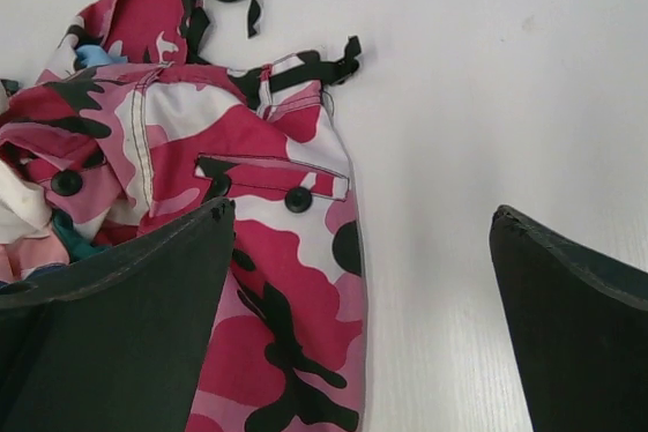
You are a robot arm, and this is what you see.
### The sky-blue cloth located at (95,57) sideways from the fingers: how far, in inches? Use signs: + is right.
-9.7

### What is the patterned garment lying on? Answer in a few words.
a white surface

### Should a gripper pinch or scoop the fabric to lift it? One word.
Pinch

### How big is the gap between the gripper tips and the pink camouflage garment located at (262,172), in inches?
7.6

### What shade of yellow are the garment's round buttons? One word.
Black

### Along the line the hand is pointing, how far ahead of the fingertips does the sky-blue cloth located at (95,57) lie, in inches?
9.8

